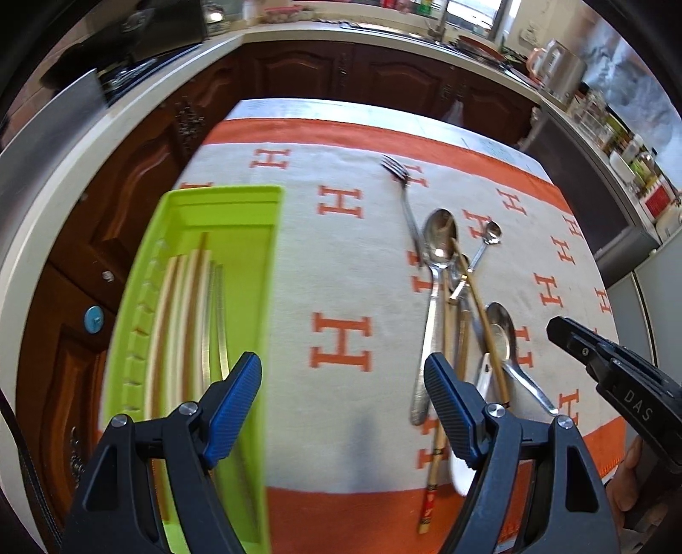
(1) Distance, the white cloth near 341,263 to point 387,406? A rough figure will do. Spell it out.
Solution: thirteen centimetres
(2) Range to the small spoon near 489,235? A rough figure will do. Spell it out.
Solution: twenty-seven centimetres
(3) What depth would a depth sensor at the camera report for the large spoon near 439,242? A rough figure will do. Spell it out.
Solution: twenty-four centimetres
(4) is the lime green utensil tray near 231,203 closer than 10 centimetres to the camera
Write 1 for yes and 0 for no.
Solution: 0
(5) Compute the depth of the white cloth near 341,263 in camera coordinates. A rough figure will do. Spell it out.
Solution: twenty-four centimetres
